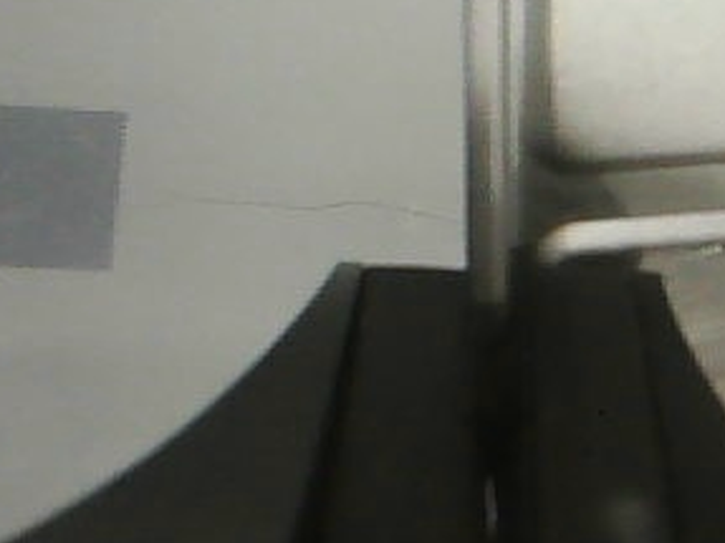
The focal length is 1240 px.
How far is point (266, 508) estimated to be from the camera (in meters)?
0.076

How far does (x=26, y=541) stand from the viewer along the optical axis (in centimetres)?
7.2

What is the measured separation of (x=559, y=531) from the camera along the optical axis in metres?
0.079

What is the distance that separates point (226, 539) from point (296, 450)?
12 millimetres

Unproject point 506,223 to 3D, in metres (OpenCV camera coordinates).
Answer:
(0.014, -0.005, 0.121)

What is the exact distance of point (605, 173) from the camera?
0.445 ft

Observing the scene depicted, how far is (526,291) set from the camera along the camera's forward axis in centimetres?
10.9

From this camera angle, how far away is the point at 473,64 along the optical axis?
5.00 inches

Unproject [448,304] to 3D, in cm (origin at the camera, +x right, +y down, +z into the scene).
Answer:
(0.7, 0.3, 11.0)

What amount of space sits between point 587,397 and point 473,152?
0.040 metres

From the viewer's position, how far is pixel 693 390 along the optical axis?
9.4cm

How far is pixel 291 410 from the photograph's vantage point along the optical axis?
0.090 meters

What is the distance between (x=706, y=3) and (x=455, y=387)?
0.200ft

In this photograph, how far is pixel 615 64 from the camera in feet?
0.441

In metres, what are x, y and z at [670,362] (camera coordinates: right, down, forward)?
(0.024, 0.007, 0.098)
